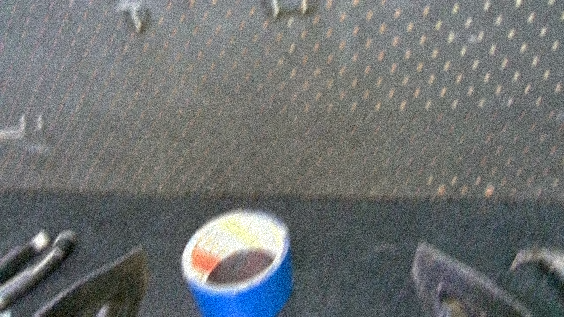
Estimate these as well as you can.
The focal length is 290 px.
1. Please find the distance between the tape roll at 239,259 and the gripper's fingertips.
20.5 centimetres
